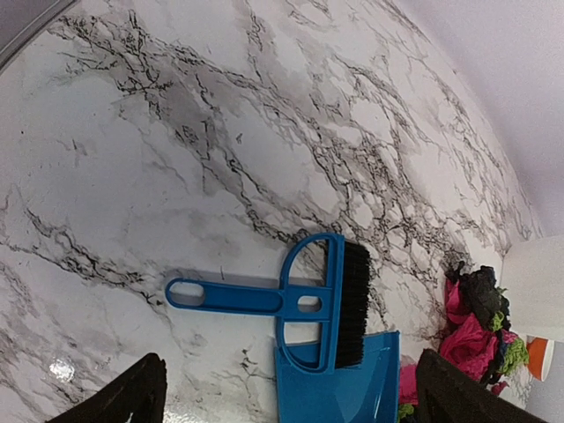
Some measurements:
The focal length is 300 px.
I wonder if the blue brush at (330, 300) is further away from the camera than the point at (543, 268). no
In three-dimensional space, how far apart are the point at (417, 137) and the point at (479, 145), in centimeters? Somewhere around 19.2 cm.
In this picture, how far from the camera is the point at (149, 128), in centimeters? About 17.1 cm.
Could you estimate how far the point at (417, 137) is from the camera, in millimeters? Its depth is about 308 mm.
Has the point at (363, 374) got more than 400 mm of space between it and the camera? no
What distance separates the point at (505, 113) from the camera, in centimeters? Close to 43.4 cm.
